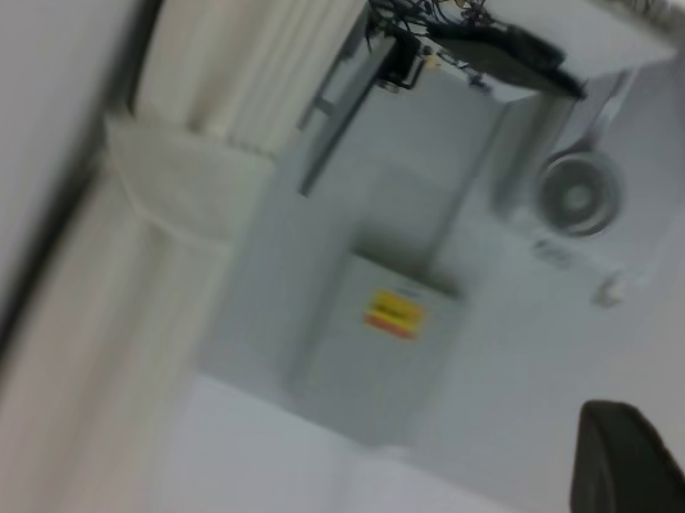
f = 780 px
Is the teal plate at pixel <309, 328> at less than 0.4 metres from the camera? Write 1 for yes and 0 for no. No teal plate visible
